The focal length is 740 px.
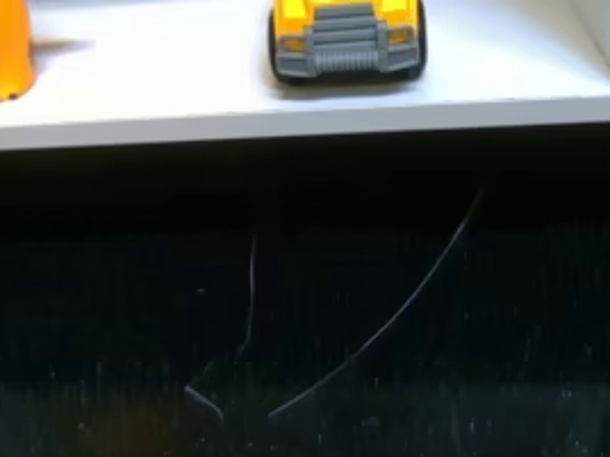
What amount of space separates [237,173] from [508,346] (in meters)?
0.19

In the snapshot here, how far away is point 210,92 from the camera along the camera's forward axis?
31.6 cm

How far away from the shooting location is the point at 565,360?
0.975ft

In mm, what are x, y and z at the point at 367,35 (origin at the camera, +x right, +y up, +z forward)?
(24, 74, 277)

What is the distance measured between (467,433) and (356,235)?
0.420 feet

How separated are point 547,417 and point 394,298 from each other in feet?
0.28

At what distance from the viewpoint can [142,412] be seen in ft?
0.97

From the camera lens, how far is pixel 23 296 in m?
0.36

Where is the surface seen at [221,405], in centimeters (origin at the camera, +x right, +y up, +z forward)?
(-3.3, -7.0, 29.5)

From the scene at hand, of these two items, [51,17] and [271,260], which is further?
[51,17]

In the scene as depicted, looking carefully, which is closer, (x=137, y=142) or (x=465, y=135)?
(x=137, y=142)

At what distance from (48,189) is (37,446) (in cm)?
19.1

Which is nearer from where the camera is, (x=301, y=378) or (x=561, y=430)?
(x=561, y=430)

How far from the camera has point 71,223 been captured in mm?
406

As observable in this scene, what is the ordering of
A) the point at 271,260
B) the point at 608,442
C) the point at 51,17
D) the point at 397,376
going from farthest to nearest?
the point at 51,17 > the point at 271,260 > the point at 397,376 > the point at 608,442

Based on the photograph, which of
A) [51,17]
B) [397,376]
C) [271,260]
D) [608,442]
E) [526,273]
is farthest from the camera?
[51,17]

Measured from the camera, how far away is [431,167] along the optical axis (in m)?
0.42

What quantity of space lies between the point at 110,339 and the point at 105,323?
1.1cm

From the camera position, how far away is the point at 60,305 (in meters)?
0.35

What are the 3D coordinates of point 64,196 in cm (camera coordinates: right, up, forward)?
(-14.0, 1.9, 42.9)

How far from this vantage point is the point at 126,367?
31.6 cm

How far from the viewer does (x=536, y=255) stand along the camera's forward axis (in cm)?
34.9

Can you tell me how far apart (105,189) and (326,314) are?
0.567 ft
